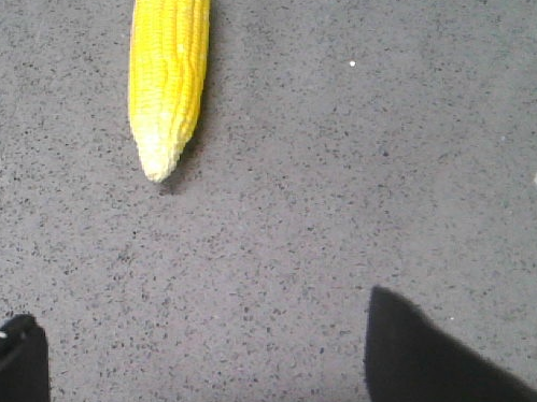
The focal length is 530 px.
> How far must the jaws travel forward to reach the level of the corn, in centimetres? Leave out the unit.
23
> left or right to line up w/ the corn?
left
> Determine the vertical component, in the gripper camera image, of the corn's offset from the gripper's pointing line. Measure in centimetres. Leave out the unit. Positive means down.
-4
